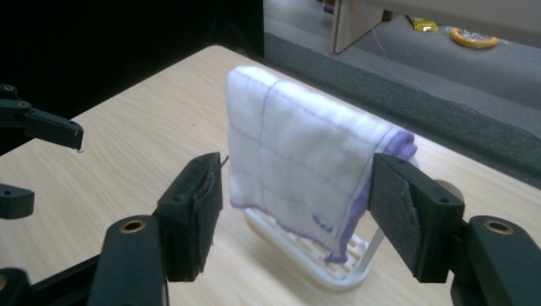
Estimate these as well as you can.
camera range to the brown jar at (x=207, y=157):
not visible
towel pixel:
(x=300, y=166)
